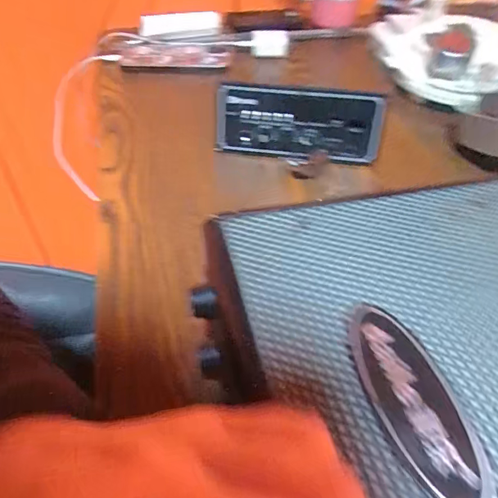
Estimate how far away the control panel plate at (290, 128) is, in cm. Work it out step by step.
Endpoints: (217, 117), (381, 130)
Real size ≈ 14.4 cm
Size in the image = √((381 − 217)² + (130 − 117)²) = 165 px
Focal length ≈ 420 px
Depth = focal length × real size / size in the image = 420 × 14.4 / 165 = 36.7 cm
